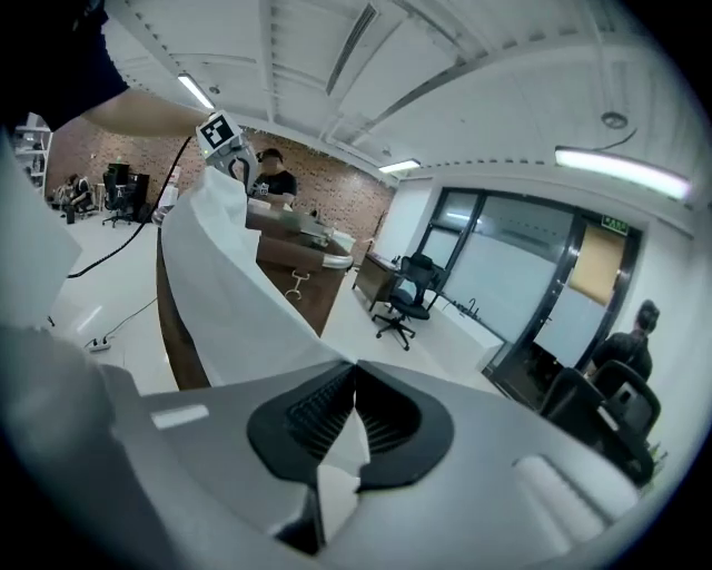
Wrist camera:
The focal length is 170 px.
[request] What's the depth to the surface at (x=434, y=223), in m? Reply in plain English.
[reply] The distance between the lens and the surface at (x=434, y=223) is 3.269 m.
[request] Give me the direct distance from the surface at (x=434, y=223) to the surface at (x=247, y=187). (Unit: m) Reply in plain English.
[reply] distance from the surface at (x=434, y=223) to the surface at (x=247, y=187) is roughly 3.622 m
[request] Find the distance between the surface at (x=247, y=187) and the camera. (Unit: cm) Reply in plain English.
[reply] The z-distance from the camera to the surface at (x=247, y=187) is 34.0 cm.
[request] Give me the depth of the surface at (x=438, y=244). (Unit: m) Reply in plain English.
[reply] From the lens, the surface at (x=438, y=244) is about 3.154 m away.
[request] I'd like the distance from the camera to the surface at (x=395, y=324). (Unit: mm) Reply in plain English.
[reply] The surface at (x=395, y=324) sits 2187 mm from the camera.
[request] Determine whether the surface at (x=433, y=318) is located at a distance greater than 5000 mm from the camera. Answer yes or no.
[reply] no
